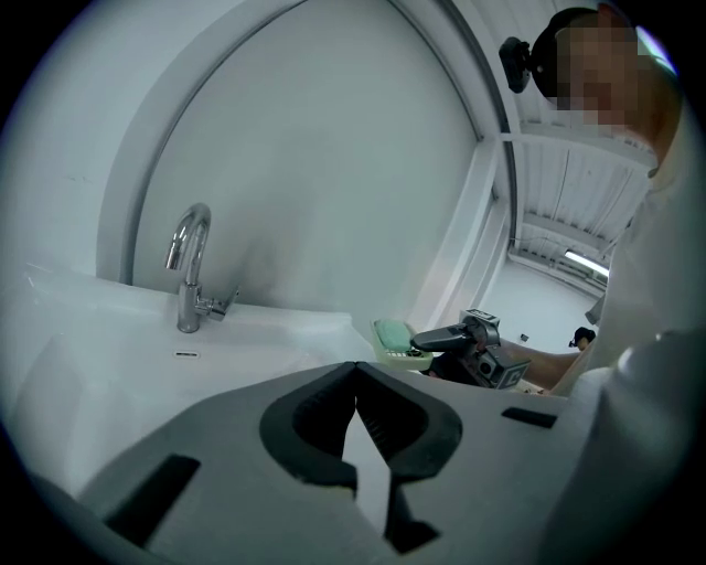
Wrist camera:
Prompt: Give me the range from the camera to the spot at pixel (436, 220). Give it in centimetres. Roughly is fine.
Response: The depth is 100 centimetres.

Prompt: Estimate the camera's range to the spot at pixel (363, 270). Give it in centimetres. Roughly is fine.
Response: Somewhere near 78 centimetres.

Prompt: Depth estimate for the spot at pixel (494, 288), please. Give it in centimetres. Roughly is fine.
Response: Roughly 287 centimetres.

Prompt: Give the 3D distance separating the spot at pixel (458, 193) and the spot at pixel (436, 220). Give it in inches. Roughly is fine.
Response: ~15 inches

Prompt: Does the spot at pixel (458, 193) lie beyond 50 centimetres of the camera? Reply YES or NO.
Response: YES.

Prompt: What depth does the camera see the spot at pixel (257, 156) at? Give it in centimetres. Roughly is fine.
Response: I'd estimate 37 centimetres.

